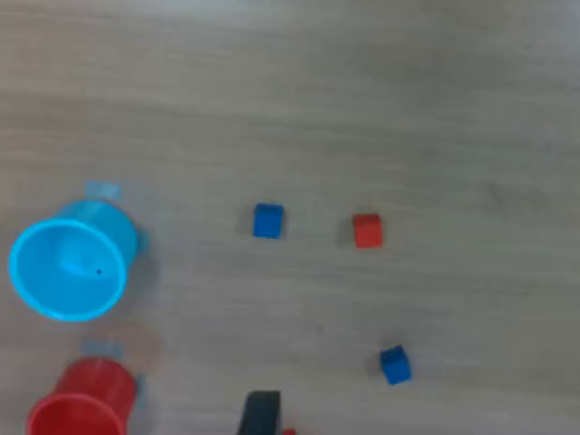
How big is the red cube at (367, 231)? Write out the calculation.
True span ≈ 3.4 cm
Endpoints: (367, 213), (367, 247)
Apparent span = 247 - 213 = 34 px
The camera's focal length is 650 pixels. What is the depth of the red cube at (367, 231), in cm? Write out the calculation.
Depth = focal length · true span / apparent span = 650 · 3.4 / 34 = 65.0 cm
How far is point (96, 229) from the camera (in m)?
0.559
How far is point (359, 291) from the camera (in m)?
0.667
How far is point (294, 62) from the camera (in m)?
0.587
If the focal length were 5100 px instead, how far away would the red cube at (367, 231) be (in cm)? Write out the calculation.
Depth = focal length · true span / apparent span = 5100 · 3.4 / 34 = 510.0 cm
